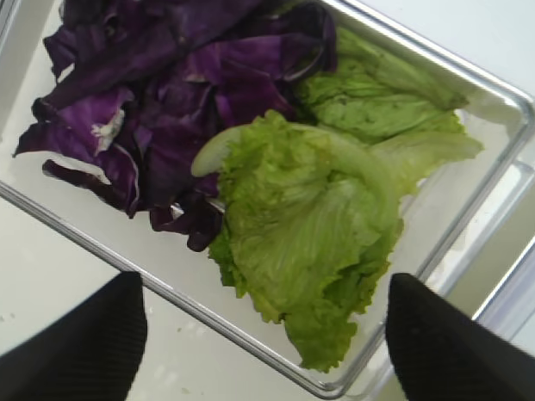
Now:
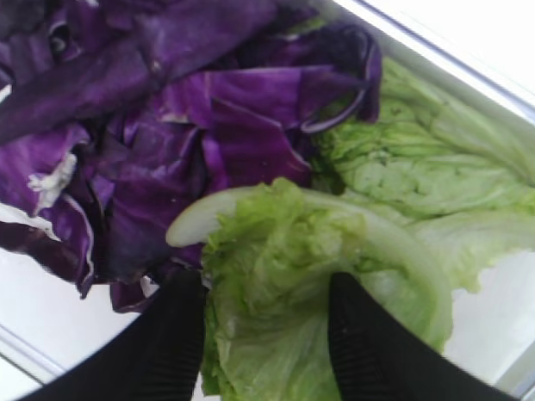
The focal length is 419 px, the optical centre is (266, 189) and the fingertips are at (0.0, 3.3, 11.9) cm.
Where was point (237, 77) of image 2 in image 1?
[238, 44]
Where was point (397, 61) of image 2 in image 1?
[347, 28]
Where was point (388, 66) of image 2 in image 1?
[341, 32]
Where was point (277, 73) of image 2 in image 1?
[265, 39]
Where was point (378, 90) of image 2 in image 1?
[334, 48]
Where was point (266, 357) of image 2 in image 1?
[267, 247]
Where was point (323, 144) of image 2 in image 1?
[302, 94]
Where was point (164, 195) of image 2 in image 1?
[189, 138]
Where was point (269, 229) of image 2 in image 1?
[264, 150]
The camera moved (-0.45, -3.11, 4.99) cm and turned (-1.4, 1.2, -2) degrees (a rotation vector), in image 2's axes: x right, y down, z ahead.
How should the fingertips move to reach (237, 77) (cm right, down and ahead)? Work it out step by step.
In image 1: (238, 44)
Lens distortion: small
Without the rotation = (238, 44) rotated by (1.4, -1.2, 2) degrees = (234, 31)
Shift in y = 31 - 77 = -46 px
Pixels from centre = 31 - 189 = -158 px
Depth = (focal length × move down - pixels from centre × move ahead) / shift = (419 × (-3.11) - (-158) × 4.99) / (-46) = (-1303.09 - (-788.42)) / (-46) = -514.67 / (-46) = 11.2 cm
Right of the camera = (x - centre x) × depth / focal length = (237 - 266) × 11.2 / 419 = -0.8 cm
Down from the camera = (y - centre y) × depth / focal length = (77 - 189) × 11.2 / 419 = -3.0 cm
Offset = (right, down, depth) - fingertips = (-0.8, -3.0, 11.2) - (0.0, 3.3, 11.9) = (-0.8, -6.3, -0.7) cm
Is that point where the fingertips would close? no
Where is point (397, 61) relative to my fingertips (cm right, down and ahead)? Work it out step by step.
In image 1: (347, 28)
Lens distortion: small
Without the rotation = (347, 28) rotated by (1.4, -1.2, 2) degrees = (344, 20)
Shift in x = 344 - 397 = -53 px
Pixels from centre = 344 - 266 = 78 px
Depth = (focal length × move right - pixels from centre × move ahead) / shift = (419 × (-0.45) - 78 × 4.99) / (-53) = (-188.55 - 389.22) / (-53) = -577.77 / (-53) = 10.9 cm
Right of the camera = (x - centre x) × depth / focal length = (397 - 266) × 10.9 / 419 = 3.4 cm
Down from the camera = (y - centre y) × depth / focal length = (61 - 189) × 10.9 / 419 = -3.3 cm
Offset = (right, down, depth) - fingertips = (3.4, -3.3, 10.9) - (0.0, 3.3, 11.9) = (3.4, -6.6, -1.0) cm
Is that point where the fingertips would close? no
